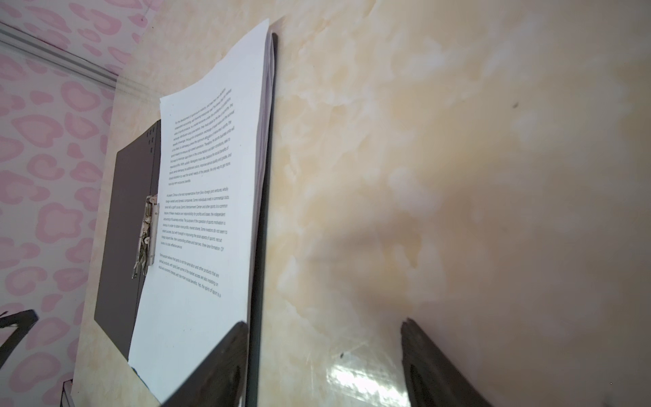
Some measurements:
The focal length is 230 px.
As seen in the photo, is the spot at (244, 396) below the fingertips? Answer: Yes.
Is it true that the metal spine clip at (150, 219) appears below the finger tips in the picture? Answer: No.
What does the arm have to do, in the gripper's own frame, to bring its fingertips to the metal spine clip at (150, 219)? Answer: Move 0.22 metres to the left, 0.06 metres down and 0.20 metres forward.
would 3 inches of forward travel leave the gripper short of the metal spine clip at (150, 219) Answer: Yes.
